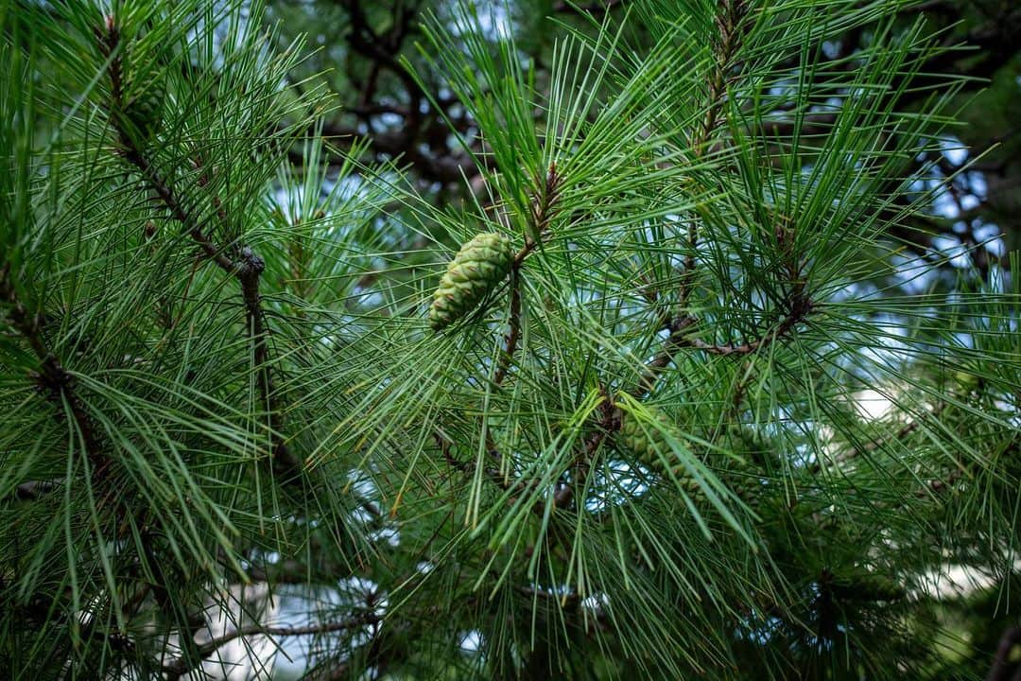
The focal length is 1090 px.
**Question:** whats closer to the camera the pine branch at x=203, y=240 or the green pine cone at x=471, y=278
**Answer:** The green pine cone

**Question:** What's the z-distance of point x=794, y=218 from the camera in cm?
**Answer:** 59.2 centimetres

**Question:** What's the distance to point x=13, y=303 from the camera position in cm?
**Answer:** 53.4 centimetres

